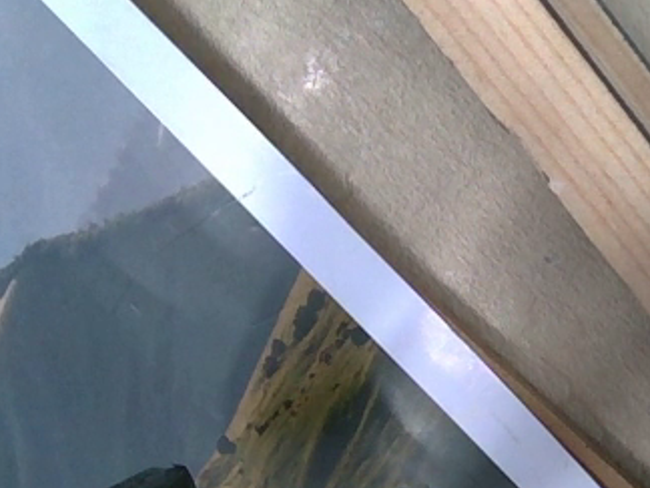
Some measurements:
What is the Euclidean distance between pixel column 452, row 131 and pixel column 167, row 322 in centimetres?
As the crow flies, pixel column 452, row 131 to pixel column 167, row 322 is 6.3 cm.
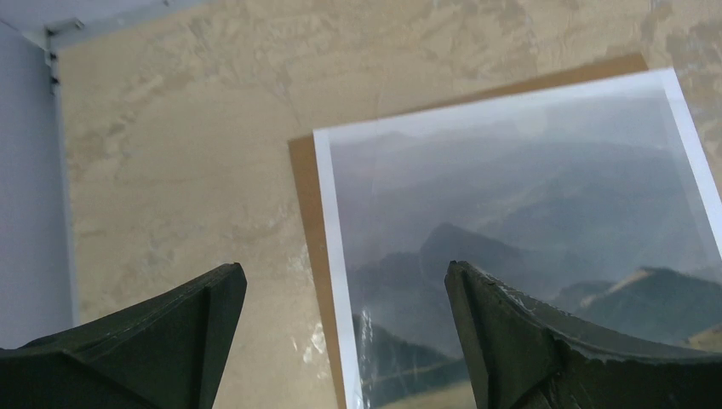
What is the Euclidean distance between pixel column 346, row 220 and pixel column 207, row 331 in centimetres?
As the crow flies, pixel column 346, row 220 to pixel column 207, row 331 is 19.3 cm.
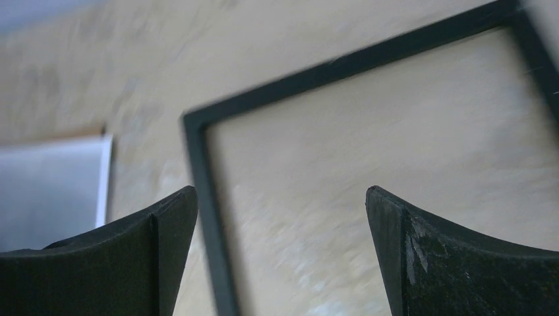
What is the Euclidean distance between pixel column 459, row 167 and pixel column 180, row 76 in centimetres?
As the crow flies, pixel column 459, row 167 to pixel column 180, row 76 is 30.5 cm.
